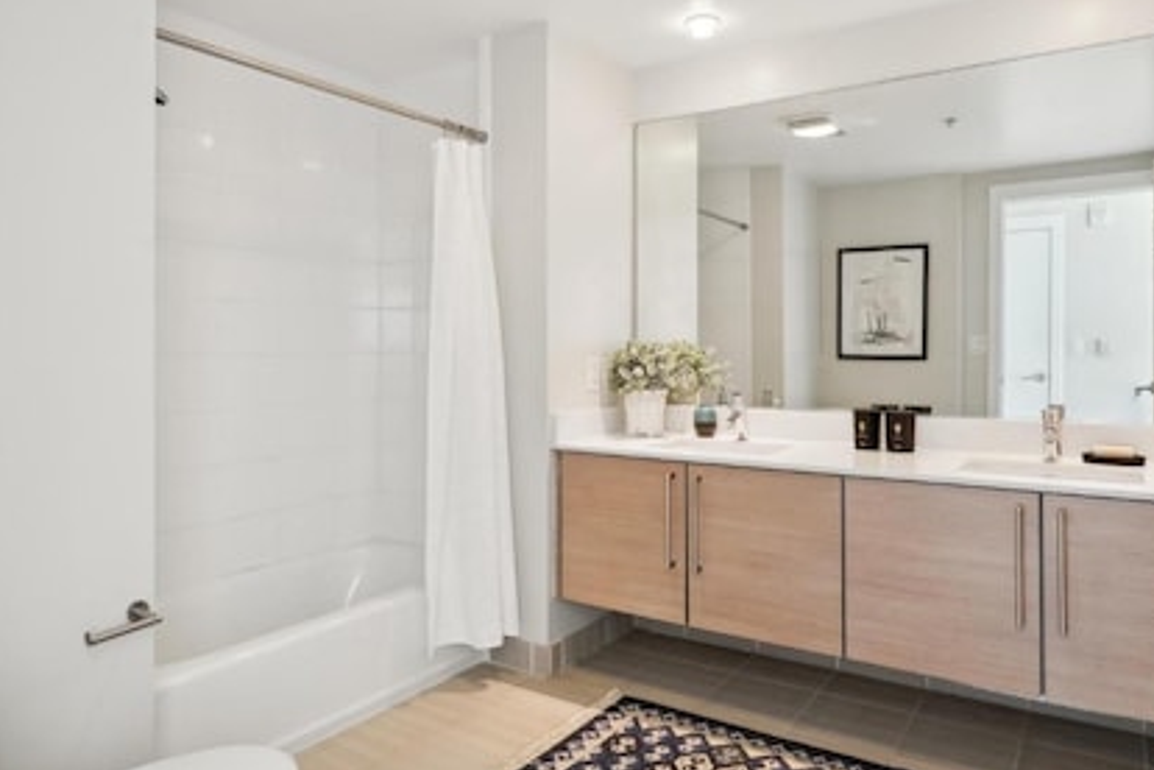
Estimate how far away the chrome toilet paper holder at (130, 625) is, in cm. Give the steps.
Opposite edges: (83, 644), (158, 612)
True size ≈ 17.2 cm
Size in the image = √((158 − 83)² + (644 − 612)²) = 82 px
Focal length ≈ 820 px
Distance = focal length × true size ÷ size in the image = 820 × 17.2 ÷ 82 = 172.0 cm
